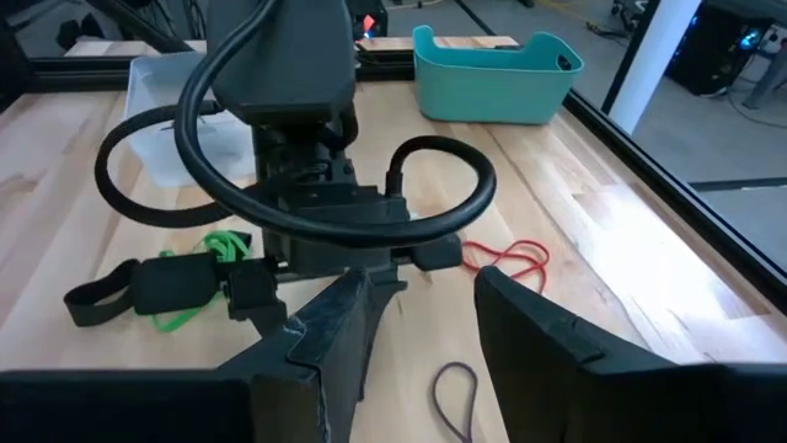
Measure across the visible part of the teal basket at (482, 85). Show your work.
Physical span ~ 18.4 cm
Edge pixels: (416, 72), (572, 80)
Apparent span = sqrt((572 - 416)**2 + (80 - 72)**2) = 156 px
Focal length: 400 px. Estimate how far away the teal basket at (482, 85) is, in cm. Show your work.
Depth = focal length * physical span / apparent span = 400 * 18.4 / 156 = 47.2 cm
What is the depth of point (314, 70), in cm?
16.1
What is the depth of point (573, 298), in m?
0.32
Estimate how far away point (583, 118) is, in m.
0.53
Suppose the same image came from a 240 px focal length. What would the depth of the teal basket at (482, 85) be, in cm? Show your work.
Depth = focal length * physical span / apparent span = 240 * 18.4 / 156 = 28.3 cm
